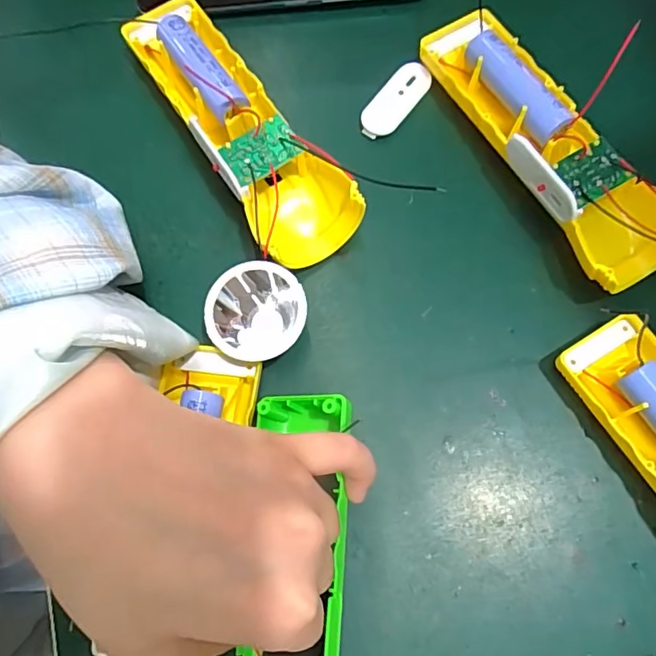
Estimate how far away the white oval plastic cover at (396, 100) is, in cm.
28.0
